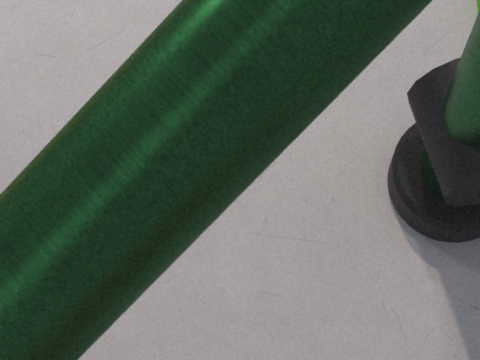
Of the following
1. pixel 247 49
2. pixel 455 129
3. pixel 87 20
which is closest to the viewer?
pixel 247 49

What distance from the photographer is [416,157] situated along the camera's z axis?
783 millimetres

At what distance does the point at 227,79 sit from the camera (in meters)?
0.305

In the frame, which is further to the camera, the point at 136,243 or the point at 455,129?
the point at 455,129

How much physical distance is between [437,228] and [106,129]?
494 millimetres

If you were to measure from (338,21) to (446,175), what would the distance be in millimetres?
405

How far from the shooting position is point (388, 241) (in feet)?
2.608

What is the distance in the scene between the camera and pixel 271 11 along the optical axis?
0.302m

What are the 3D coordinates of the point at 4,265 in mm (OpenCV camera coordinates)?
(-73, 26, 320)

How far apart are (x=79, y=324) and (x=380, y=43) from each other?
0.129 m

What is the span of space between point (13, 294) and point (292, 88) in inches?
4.20

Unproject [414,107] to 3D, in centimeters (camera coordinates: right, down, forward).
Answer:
(12.2, -5.0, 71.9)

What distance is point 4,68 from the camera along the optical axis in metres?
0.851

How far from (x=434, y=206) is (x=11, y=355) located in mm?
496

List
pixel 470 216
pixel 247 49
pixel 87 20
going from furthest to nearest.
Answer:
1. pixel 87 20
2. pixel 470 216
3. pixel 247 49

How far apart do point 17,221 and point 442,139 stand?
1.396ft

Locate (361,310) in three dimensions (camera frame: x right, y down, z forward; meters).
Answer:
(0.091, 0.098, 0.775)

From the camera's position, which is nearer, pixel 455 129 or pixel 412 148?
pixel 455 129

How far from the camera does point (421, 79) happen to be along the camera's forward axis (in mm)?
707

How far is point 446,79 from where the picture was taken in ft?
2.277

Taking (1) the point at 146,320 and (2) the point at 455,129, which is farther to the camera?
(1) the point at 146,320

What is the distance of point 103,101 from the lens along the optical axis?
32.0cm

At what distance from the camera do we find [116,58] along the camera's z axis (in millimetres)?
854
